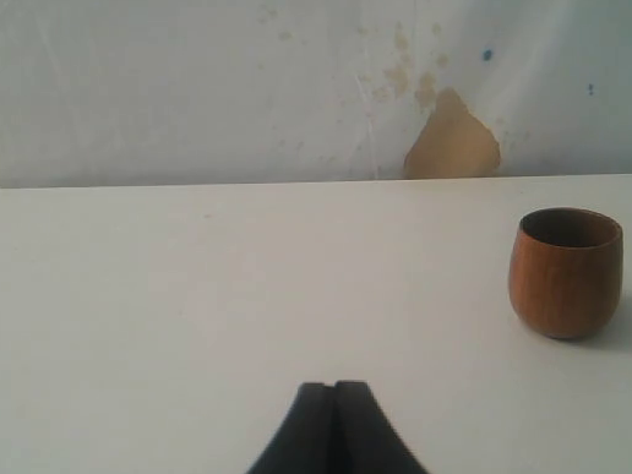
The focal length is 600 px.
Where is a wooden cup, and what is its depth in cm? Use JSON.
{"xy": [567, 251], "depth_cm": 38.1}
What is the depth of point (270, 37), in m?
0.670
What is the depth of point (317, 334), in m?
0.450
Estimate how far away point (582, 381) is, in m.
0.383
